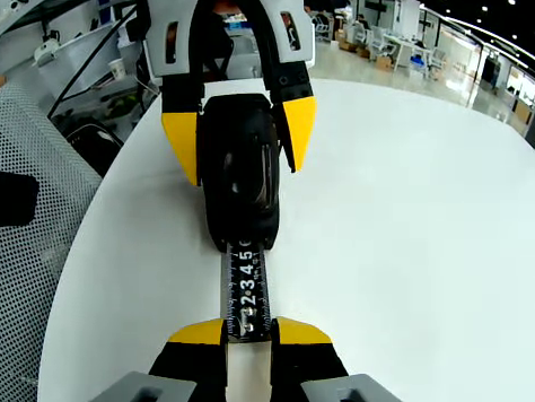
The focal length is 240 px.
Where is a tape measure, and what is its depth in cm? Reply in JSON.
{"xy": [248, 320], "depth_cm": 11.4}
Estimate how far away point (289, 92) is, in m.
0.123
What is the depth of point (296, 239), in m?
0.168
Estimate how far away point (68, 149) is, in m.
0.209
